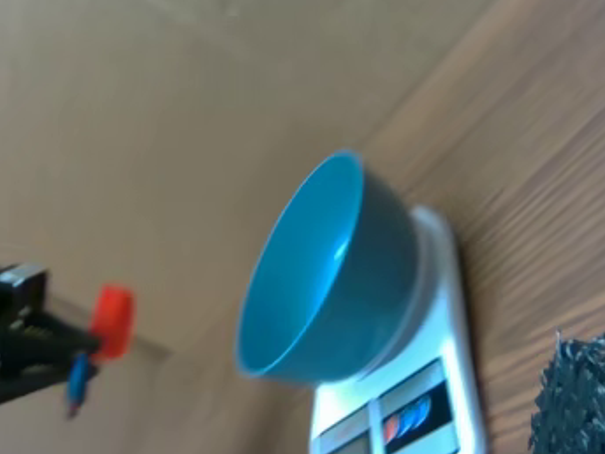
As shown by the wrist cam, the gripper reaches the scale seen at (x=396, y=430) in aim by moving down.
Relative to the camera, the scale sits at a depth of 34.4 cm.
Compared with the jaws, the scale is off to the right.
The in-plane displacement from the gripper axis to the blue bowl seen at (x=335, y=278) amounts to 3.4 cm right and 12.4 cm down.
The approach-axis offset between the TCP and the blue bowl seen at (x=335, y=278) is 19.6 cm.
